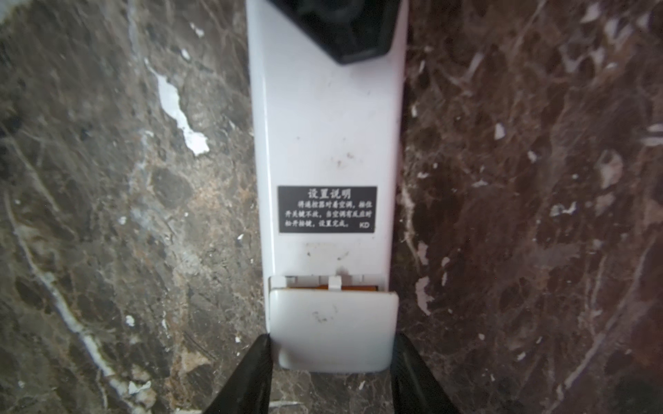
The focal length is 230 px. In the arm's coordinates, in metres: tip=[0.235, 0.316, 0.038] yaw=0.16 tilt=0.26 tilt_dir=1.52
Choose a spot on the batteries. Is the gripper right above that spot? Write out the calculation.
Batteries: pixel (315, 286)
Where the gripper would land: (326, 348)
Offset right in the picture ≈ -0.005 m
Offset up in the picture ≈ 0.022 m
Picture right, in the arm's axes = (cos(yaw), sin(yaw)) = (cos(0.16), sin(0.16)) = (0.987, 0.159)
Picture up, in the arm's axes = (-sin(yaw), cos(yaw)) = (-0.159, 0.987)
Move = offset right · picture right + offset up · picture up = -0.005 · (0.987, 0.159) + 0.022 · (-0.159, 0.987) = (-0.008, 0.021) m
Target = tip + move = (0.235, 0.316) + (-0.008, 0.021) = (0.227, 0.337) m
Distance to move = √((-0.008)² + 0.021²) = 0.022 m
Lined up (within 0.02 m)? 0.022 ≥ 0.02, so no
